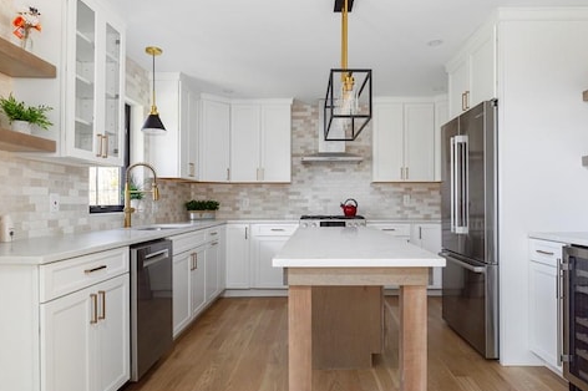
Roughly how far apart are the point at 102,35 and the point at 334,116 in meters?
1.65

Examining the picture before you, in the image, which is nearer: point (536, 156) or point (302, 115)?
point (536, 156)

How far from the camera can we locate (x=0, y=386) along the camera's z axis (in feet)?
5.57

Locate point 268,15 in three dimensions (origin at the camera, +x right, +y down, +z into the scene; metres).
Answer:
(-0.19, -1.30, 3.02)

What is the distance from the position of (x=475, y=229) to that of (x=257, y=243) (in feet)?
8.64

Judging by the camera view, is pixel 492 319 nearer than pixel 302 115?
Yes

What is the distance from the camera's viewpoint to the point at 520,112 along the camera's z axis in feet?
9.73

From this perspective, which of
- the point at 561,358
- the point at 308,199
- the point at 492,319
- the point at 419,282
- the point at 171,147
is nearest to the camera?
the point at 419,282

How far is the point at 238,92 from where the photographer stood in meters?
5.07

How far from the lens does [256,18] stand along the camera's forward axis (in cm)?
306

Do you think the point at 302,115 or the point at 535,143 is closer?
the point at 535,143

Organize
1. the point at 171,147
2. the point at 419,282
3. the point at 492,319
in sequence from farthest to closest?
1. the point at 171,147
2. the point at 492,319
3. the point at 419,282

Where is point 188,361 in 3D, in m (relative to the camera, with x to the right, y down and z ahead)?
(-0.76, 1.19, 2.99)

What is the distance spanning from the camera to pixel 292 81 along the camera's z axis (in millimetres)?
4629

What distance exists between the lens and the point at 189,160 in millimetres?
4733

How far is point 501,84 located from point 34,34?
3.02 metres

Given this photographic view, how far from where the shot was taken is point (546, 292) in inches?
108

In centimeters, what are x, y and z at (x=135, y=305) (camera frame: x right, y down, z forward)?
(-96, 66, 250)

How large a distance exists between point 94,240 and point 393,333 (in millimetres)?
2547

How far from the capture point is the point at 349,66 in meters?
4.13

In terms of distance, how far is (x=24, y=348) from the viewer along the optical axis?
1.70m

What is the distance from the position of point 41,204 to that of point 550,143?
3.41 m

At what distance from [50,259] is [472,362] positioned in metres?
2.77
